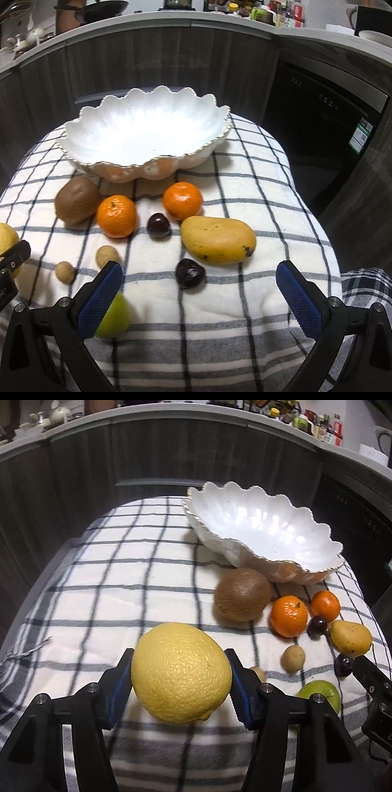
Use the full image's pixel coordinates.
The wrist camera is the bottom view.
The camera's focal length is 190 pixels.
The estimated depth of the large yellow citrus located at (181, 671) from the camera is 8.0 cm.
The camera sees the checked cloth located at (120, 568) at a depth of 23.8 cm.
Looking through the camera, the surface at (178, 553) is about 27.1 cm away.
